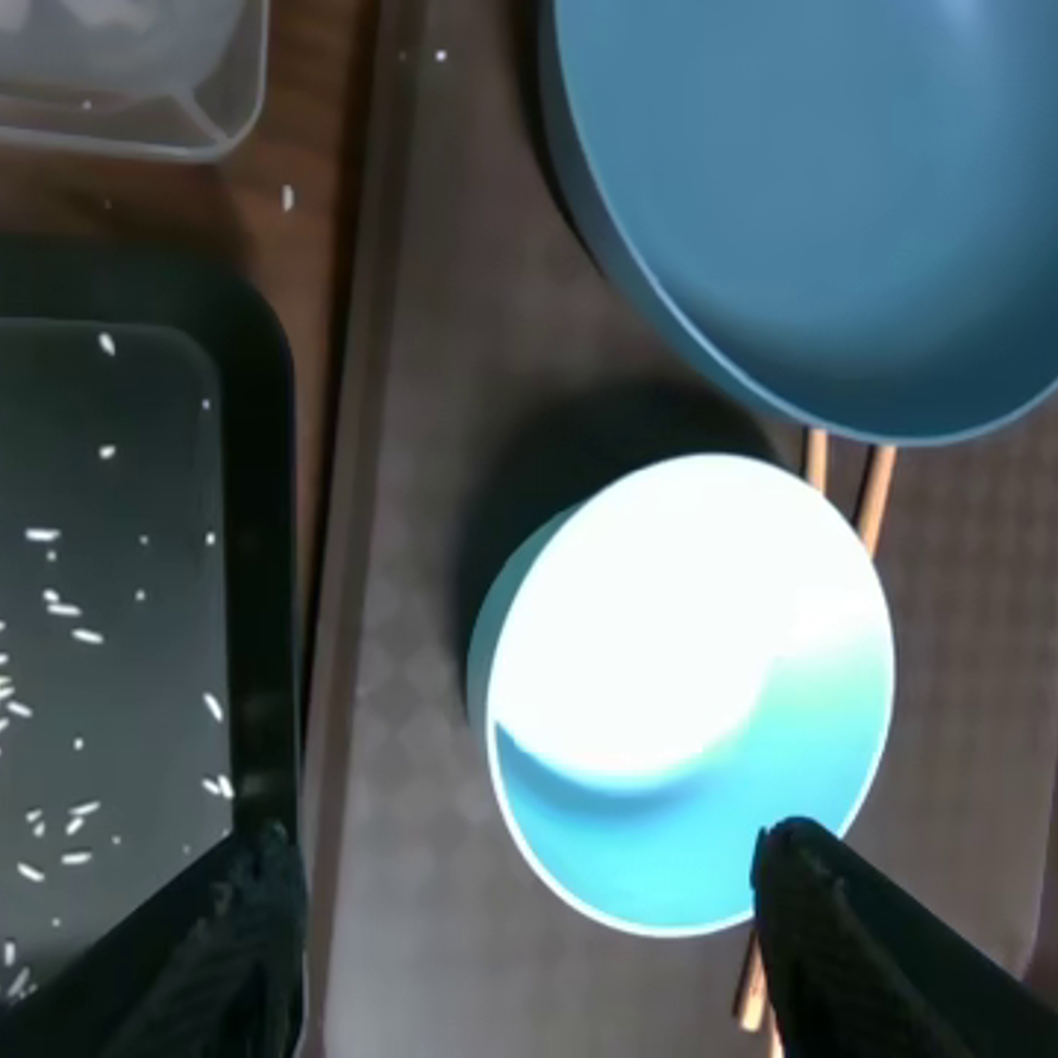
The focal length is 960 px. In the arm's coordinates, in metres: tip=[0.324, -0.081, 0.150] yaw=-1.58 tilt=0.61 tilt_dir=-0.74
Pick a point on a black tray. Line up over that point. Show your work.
Black tray: pixel (163, 383)
Spot straight below the gripper: (260, 659)
Error right in the image ≈ -0.022 m
Error up in the image ≈ 0.066 m
Image right, in the arm's axes = (cos(yaw), sin(yaw)) = (cos(-1.58), sin(-1.58)) = (-0.009, -1.000)
Image up, in the arm's axes = (-sin(yaw), cos(yaw)) = (1.000, -0.009)
Move = error right × image right + error up × image up = -0.022 × (-0.009, -1.000) + 0.066 × (1.000, -0.009) = (0.066, 0.021) m
Goal = tip + move = (0.324, -0.081) + (0.066, 0.021) = (0.390, -0.060) m
Length of the move = √(0.066² + 0.021²) = 0.069 m
Already lined up (within 0.02 m)? 0.069 ≥ 0.02, so no
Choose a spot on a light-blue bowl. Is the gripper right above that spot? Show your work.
Light-blue bowl: pixel (692, 692)
Spot straight below the gripper: (260, 659)
Error right in the image ≈ 0.128 m
Error up in the image ≈ -0.018 m
Image right, in the arm's axes = (cos(yaw), sin(yaw)) = (cos(-1.58), sin(-1.58)) = (-0.009, -1.000)
Image up, in the arm's axes = (-sin(yaw), cos(yaw)) = (1.000, -0.009)
Move = error right × image right + error up × image up = 0.128 × (-0.009, -1.000) + (-0.018) × (1.000, -0.009) = (-0.019, -0.128) m
Goal = tip + move = (0.324, -0.081) + (-0.019, -0.128) = (0.305, -0.209) m
Length of the move = √((-0.019)² + (-0.128)²) = 0.129 m
Lined up (within 0.02 m)? 0.129 ≥ 0.02, so no
